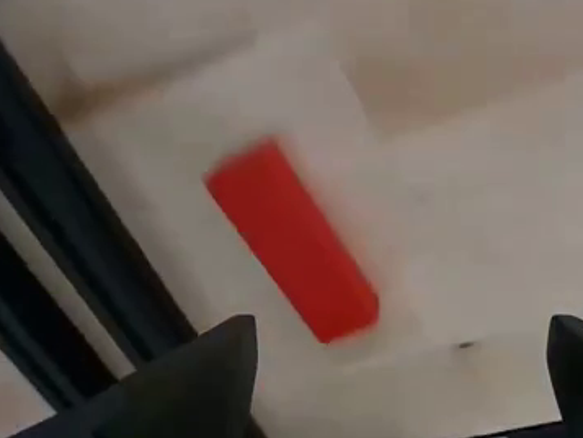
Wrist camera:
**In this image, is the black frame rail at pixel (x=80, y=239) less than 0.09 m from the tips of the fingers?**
No.

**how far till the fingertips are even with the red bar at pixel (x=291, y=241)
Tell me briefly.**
About 0.099 m, forward only.

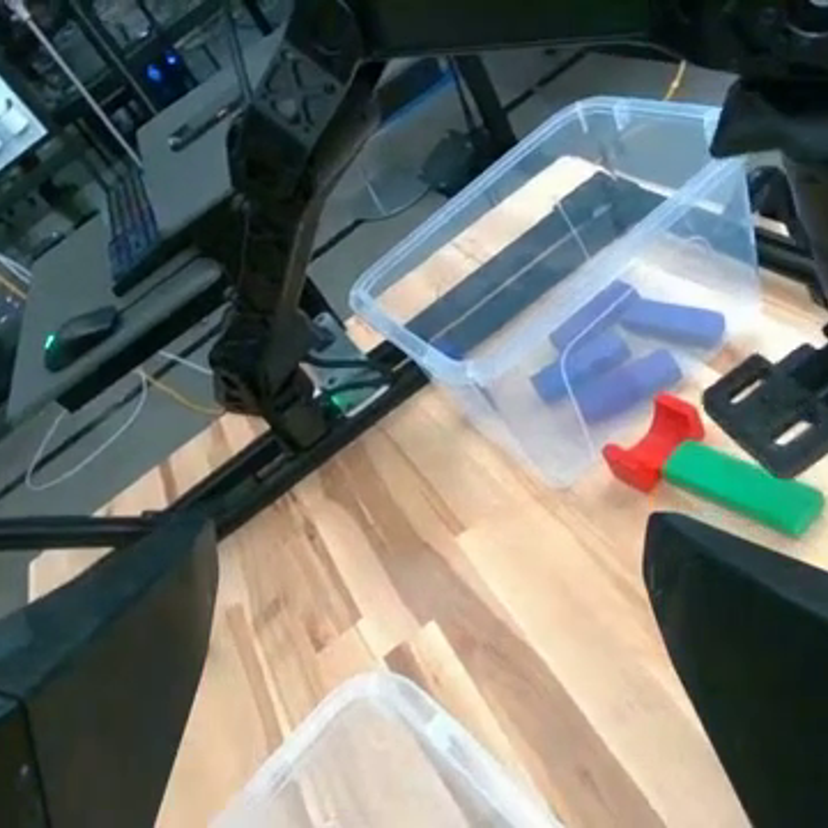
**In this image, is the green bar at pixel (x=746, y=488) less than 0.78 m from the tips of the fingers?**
Yes.

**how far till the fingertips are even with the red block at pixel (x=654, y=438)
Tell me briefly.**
About 0.376 m, forward only.

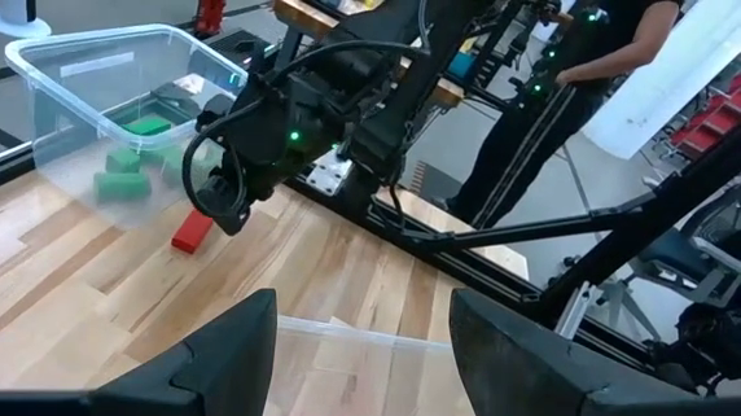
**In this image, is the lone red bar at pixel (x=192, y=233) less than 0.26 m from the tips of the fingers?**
No.

